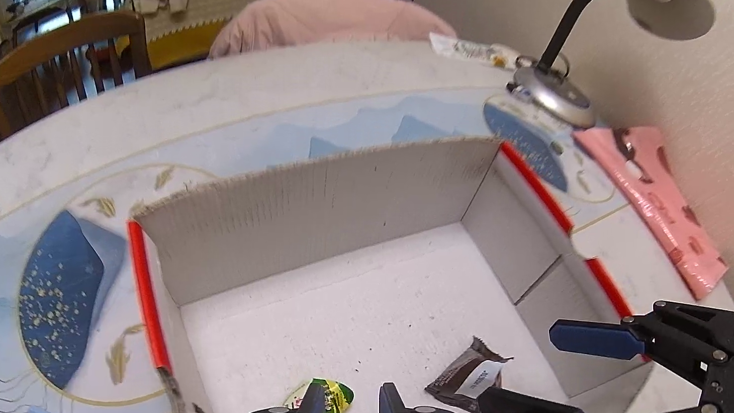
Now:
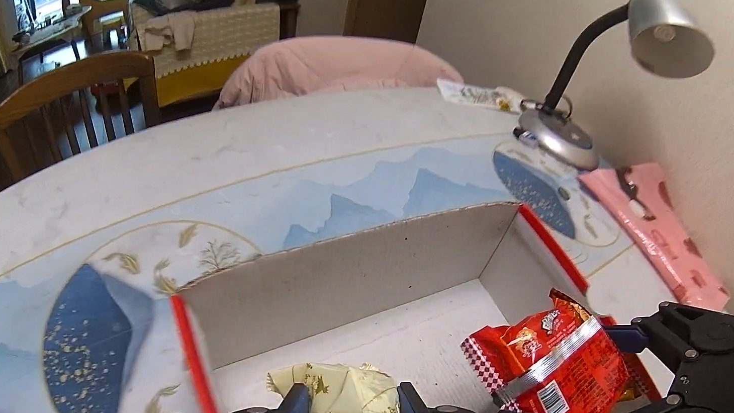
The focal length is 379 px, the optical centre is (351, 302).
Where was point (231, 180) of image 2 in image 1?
[210, 125]
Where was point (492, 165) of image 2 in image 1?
[482, 116]
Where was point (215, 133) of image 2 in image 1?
[199, 82]
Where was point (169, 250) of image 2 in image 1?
[145, 192]
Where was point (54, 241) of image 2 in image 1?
[36, 191]
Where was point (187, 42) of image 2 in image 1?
[182, 4]
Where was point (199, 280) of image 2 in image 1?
[157, 206]
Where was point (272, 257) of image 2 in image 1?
[231, 182]
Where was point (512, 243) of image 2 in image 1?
[494, 185]
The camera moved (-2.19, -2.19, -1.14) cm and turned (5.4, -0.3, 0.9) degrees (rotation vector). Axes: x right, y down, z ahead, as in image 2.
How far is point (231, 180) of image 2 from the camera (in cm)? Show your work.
Same point in image 1: (210, 125)
Lens distortion: too large to triangulate
Estimated depth ≈ 40.8 cm
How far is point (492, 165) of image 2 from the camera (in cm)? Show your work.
Same point in image 1: (482, 116)
Lens distortion: too large to triangulate
Estimated depth ≈ 50.8 cm
